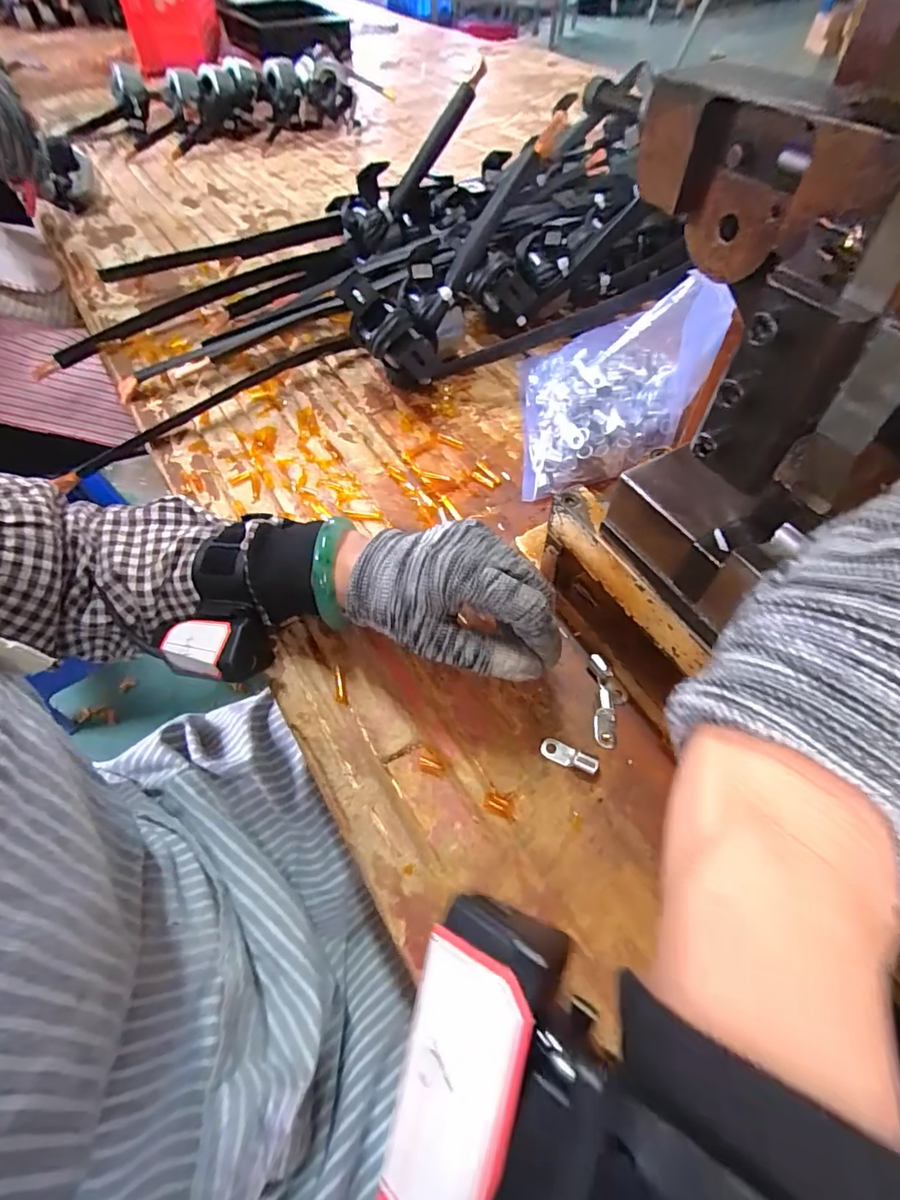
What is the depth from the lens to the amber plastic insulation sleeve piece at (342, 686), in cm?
31.5
